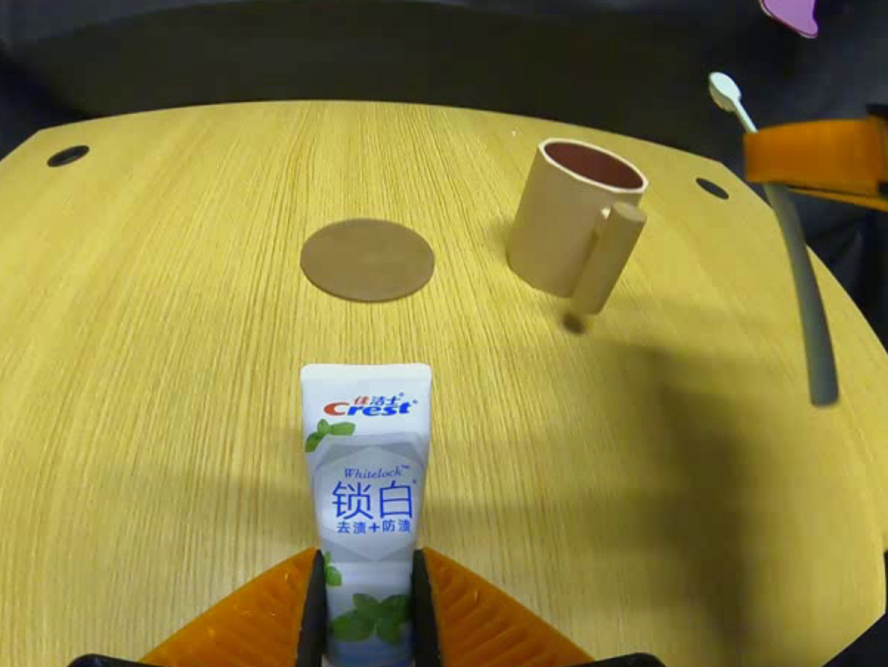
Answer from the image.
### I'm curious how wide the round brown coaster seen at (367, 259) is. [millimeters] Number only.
92

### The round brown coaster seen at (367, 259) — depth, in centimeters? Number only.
31.4

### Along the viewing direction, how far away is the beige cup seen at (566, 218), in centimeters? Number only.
26.4

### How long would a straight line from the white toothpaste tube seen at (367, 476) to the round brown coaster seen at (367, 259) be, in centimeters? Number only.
22.3

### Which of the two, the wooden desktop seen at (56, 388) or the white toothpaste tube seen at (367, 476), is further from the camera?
wooden desktop

